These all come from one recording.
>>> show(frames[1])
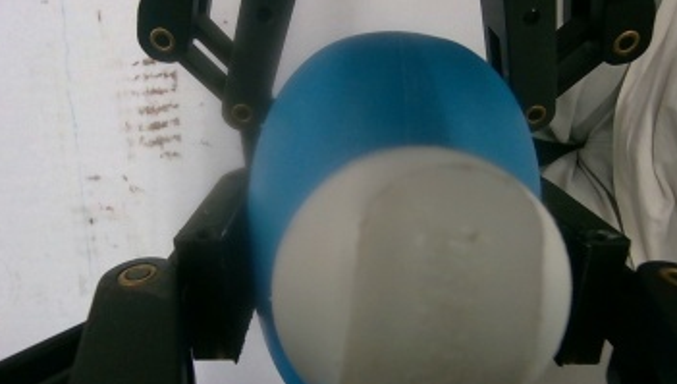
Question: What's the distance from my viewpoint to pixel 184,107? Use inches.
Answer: 11.4 inches or so.

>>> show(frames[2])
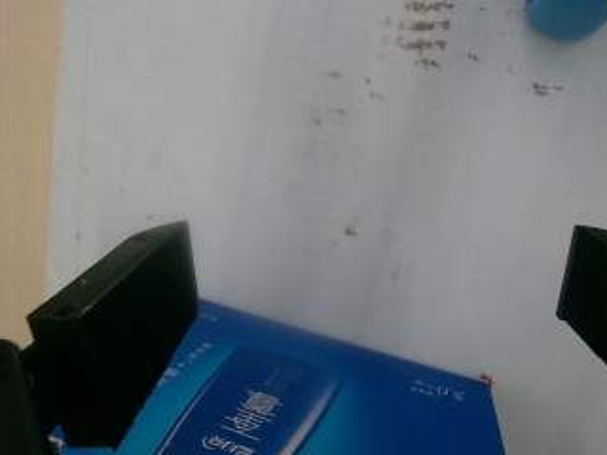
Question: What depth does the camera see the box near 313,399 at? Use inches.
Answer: I'd say 8.6 inches.

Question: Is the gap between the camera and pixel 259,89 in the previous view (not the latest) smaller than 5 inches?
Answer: yes

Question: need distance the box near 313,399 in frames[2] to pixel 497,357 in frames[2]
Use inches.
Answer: Approximately 5.1 inches.

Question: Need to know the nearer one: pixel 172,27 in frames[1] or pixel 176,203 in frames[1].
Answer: Pixel 172,27 in frames[1] is closest.

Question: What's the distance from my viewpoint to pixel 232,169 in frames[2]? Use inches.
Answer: 11.6 inches from the camera.

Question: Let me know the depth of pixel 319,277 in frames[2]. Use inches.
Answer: Approximately 11.3 inches.

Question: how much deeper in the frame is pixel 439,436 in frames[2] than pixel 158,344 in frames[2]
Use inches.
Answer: Around 4.6 inches, I think.

